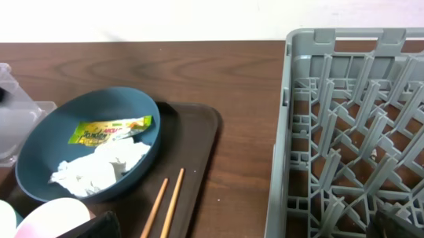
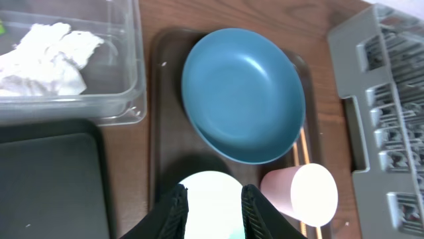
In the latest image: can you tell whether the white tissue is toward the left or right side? left
